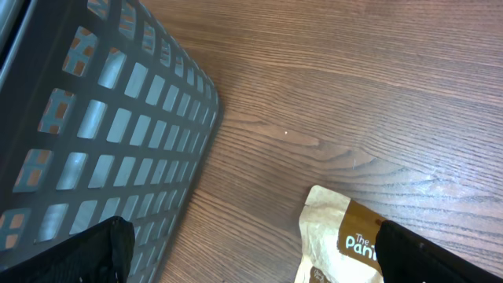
Expressed in the hand's own frame, the displacement to the dark grey slotted plastic basket at pixel [112, 111] is 96 millimeters left, 14 millimeters up and 96 millimeters forward.
